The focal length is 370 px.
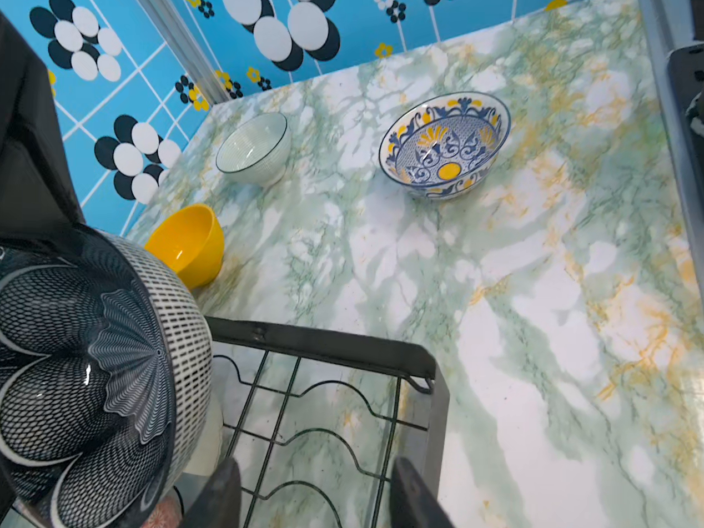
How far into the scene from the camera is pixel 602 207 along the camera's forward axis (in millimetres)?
334

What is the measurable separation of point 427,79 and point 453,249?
0.281m

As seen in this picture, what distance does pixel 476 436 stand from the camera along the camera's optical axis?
0.874 ft

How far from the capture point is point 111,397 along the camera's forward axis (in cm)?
17.0

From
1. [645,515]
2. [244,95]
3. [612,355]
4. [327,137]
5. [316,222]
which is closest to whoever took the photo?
[645,515]

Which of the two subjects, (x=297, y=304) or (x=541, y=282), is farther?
(x=297, y=304)

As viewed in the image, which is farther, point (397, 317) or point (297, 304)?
point (297, 304)

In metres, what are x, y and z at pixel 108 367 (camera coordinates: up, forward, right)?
(-0.049, 0.174, -0.123)

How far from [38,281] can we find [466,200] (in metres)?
0.352

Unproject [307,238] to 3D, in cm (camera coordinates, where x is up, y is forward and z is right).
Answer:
(2.9, 43.7, -5.3)

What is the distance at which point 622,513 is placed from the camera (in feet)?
0.738

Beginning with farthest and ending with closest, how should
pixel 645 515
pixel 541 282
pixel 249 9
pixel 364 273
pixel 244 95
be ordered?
pixel 244 95
pixel 249 9
pixel 364 273
pixel 541 282
pixel 645 515

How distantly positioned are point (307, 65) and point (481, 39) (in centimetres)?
32.3

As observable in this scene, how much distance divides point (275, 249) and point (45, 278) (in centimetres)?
29.9

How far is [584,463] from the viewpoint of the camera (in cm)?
24.2

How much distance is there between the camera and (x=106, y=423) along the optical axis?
0.541 feet

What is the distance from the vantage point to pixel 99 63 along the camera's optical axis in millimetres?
598

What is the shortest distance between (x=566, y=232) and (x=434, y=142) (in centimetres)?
15.5

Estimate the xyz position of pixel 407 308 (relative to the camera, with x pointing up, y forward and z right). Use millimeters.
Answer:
(-37, 339, 47)

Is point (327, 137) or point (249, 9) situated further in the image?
point (249, 9)

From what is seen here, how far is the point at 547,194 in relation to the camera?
36.0 centimetres

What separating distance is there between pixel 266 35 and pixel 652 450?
750mm

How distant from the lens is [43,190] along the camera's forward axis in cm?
10.2
